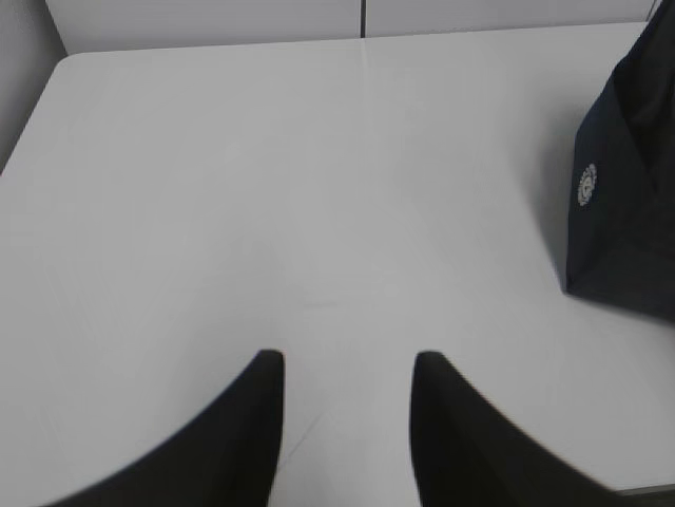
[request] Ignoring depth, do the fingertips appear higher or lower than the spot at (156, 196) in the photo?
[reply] Lower
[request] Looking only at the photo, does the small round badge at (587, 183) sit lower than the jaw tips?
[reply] No
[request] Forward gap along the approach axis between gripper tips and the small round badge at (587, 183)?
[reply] 309 mm
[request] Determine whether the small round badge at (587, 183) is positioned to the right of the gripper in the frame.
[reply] Yes
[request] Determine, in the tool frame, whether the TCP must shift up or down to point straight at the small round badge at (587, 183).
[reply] Down
